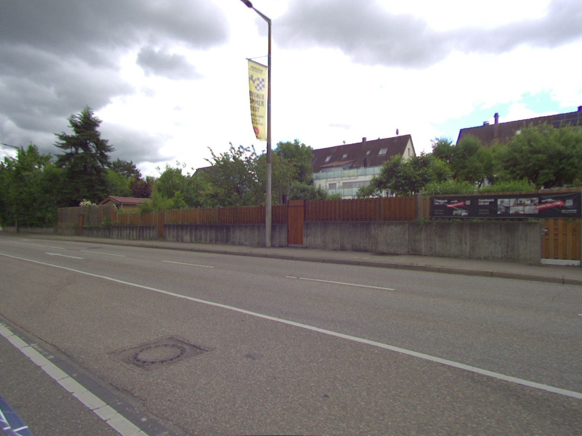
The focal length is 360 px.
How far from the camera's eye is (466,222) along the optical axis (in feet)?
40.3

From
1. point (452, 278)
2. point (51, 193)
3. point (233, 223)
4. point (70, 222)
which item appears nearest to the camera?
point (452, 278)

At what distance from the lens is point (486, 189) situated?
12597 mm

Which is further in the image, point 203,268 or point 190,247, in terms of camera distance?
point 190,247

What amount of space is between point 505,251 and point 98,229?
99.1 feet

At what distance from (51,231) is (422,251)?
1563 inches

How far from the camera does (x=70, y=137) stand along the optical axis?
125 ft

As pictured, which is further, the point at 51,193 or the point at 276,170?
the point at 51,193

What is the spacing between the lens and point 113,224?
96.7 ft

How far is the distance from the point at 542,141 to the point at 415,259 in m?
12.8

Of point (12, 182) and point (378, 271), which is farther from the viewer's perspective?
point (12, 182)

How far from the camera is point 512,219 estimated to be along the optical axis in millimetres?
11653

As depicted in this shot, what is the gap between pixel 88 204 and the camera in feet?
108

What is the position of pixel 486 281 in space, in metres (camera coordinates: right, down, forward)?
(4.52, 1.41, 8.54)

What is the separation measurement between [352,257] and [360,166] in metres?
40.1

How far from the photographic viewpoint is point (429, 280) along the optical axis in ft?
27.4

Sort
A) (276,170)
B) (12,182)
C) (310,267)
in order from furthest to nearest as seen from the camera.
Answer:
(12,182) > (276,170) > (310,267)

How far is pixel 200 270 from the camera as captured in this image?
10.7 meters

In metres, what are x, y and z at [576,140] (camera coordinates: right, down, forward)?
(14.37, -3.80, 18.79)

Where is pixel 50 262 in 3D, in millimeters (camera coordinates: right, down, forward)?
(-8895, 1609, 13104)

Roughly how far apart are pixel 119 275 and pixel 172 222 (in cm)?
1433

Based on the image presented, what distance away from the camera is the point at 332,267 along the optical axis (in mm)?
11153

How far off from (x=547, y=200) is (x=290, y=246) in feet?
32.9
